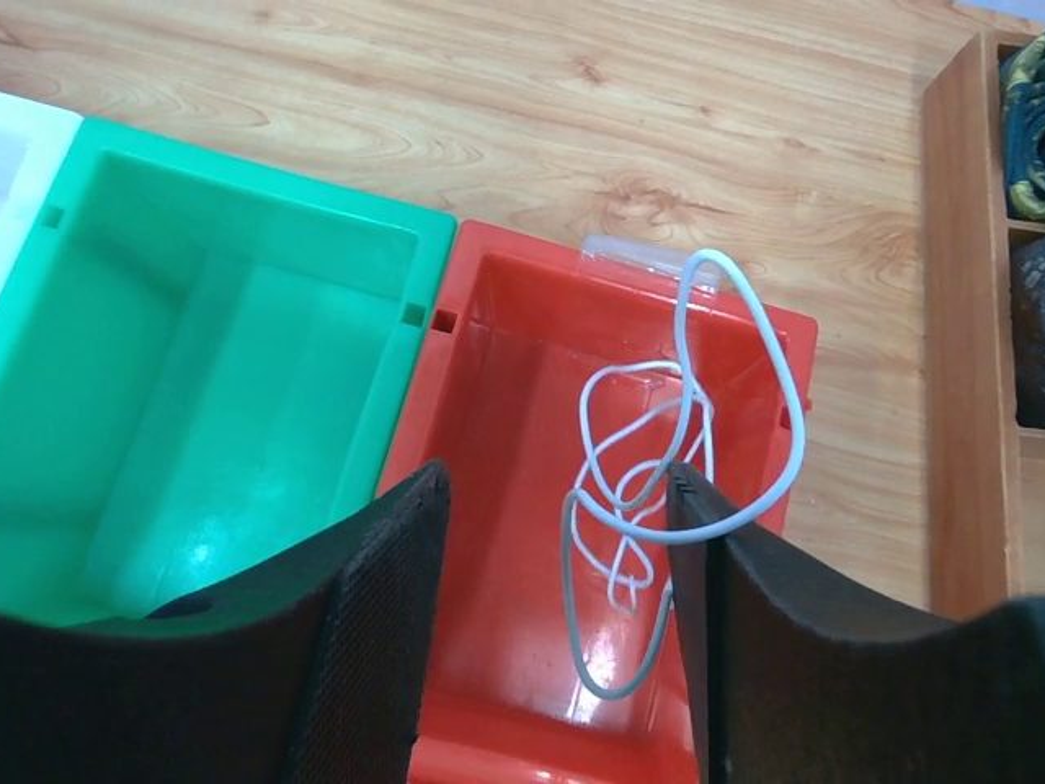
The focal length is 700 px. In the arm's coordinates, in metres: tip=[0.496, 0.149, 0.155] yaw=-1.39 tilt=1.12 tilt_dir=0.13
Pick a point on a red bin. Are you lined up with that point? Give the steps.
Red bin: pixel (505, 539)
Going straight down, the gripper lands at: (540, 521)
Error right in the image ≈ -0.014 m
Error up in the image ≈ -0.008 m
Image right, in the arm's axes = (cos(yaw), sin(yaw)) = (cos(-1.39), sin(-1.39)) = (0.180, -0.984)
Image up, in the arm's axes = (-sin(yaw), cos(yaw)) = (0.984, 0.180)
Move = error right × image right + error up × image up = -0.014 × (0.180, -0.984) + (-0.008) × (0.984, 0.180) = (-0.010, 0.012) m
New position = tip + move = (0.496, 0.149) + (-0.010, 0.012) = (0.486, 0.161) m
Distance to move = √((-0.010)² + 0.012²) = 0.016 m
Lined up (within 0.02 m)? 0.016 < 0.02, so yes
